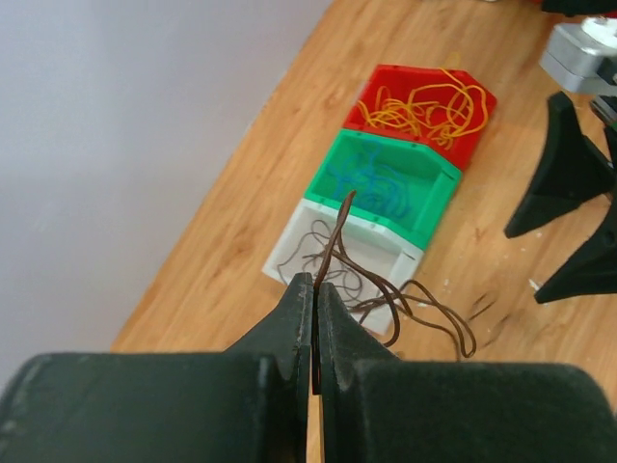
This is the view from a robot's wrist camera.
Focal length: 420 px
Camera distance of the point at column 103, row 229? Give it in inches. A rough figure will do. 27
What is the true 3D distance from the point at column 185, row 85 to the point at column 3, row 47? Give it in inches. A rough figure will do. 10
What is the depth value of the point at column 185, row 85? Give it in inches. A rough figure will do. 28
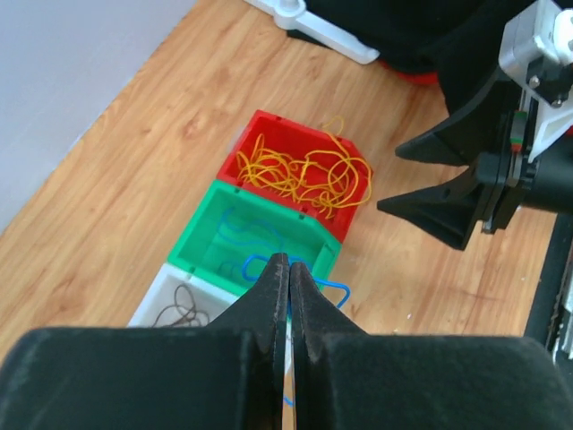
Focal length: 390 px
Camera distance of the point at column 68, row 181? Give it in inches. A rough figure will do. 23
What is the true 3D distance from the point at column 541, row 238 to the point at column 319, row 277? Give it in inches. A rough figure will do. 13
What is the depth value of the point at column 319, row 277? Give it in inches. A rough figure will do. 19
